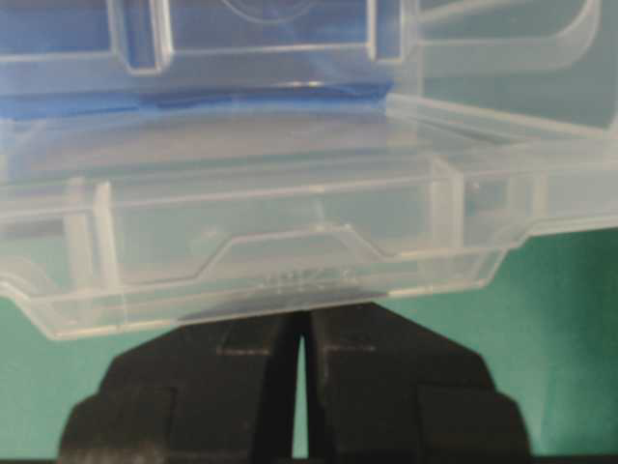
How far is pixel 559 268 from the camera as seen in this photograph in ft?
0.969

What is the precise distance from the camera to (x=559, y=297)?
0.301 metres

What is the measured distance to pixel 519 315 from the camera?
30.0cm

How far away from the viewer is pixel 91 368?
10.75 inches

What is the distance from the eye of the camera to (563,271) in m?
0.296

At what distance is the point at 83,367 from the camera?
273mm

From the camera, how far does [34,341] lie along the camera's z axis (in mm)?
268

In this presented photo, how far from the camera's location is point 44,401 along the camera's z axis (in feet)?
0.898

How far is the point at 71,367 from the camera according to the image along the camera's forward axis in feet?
0.895
